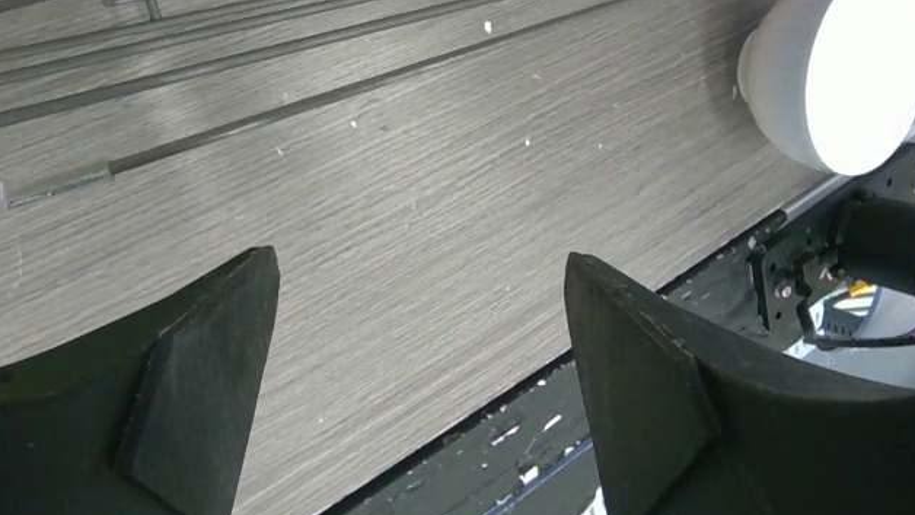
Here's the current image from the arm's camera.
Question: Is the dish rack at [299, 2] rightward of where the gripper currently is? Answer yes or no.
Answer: No

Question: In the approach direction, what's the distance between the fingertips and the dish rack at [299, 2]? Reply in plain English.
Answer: Ignoring sideways offset, the dish rack at [299, 2] is ahead of the fingertips along the gripper's axis by 140 mm.

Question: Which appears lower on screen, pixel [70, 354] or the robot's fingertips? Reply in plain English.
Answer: Pixel [70, 354] is lower in the photo.

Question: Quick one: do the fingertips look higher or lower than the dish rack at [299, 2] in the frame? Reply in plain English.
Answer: The fingertips are lower in the frame.

